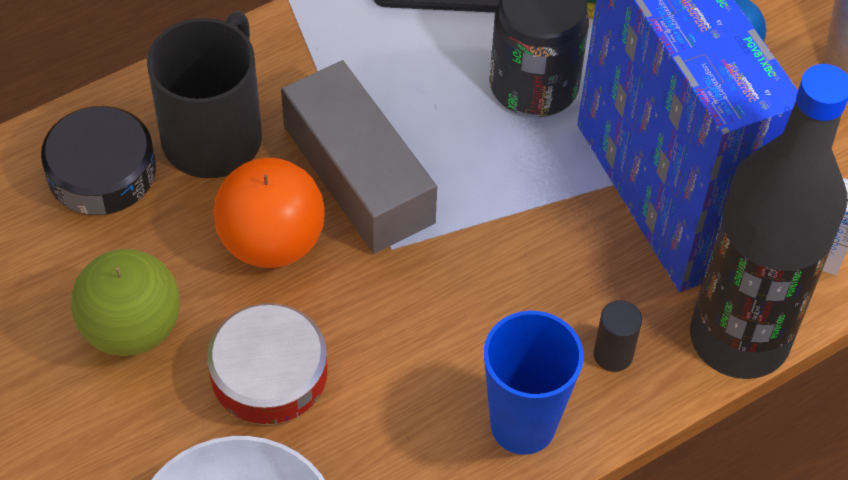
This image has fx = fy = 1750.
Which has the lower depth value, the bottle at (774,237) or the can at (98,160)?
Answer: The bottle
Estimate the distance from the camera to the jar at (538,54). Give it in meters.
Answer: 1.34 metres
How much extra depth does the spot at (787,69) have over the box at (679,115) (meters)?
Answer: 0.23 metres
What depth does the camera see the spot at (389,239) at (meters)?
Answer: 1.33 metres
Depth estimate for the spot at (599,175), please. Give it in meters.
Answer: 1.38 metres
